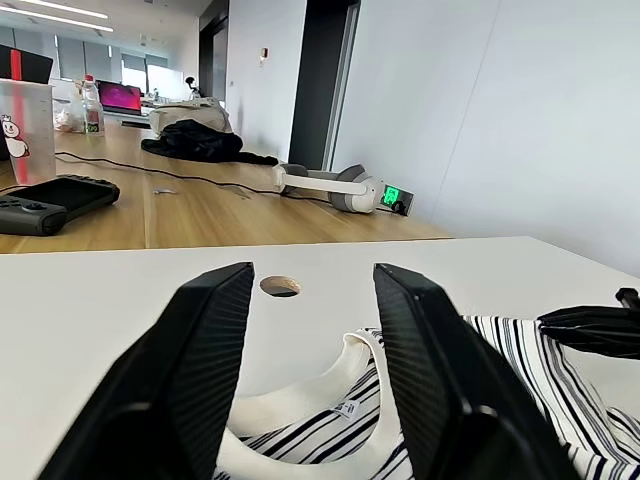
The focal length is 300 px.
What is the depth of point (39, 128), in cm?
51.5
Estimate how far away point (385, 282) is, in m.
0.090
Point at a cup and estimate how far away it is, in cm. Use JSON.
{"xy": [25, 100], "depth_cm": 48.1}
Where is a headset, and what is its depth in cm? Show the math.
Pixel: (354, 190)
Opposite edges: (276, 188), (383, 188)
Size in the image = 383 - 276 = 107 px
True size ≈ 28.0 cm
Depth = focal length × true size / size in the image = 300 × 28.0 / 107 = 78.5 cm
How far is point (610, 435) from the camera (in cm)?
21.5
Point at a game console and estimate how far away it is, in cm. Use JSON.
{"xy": [36, 210], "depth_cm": 36.8}
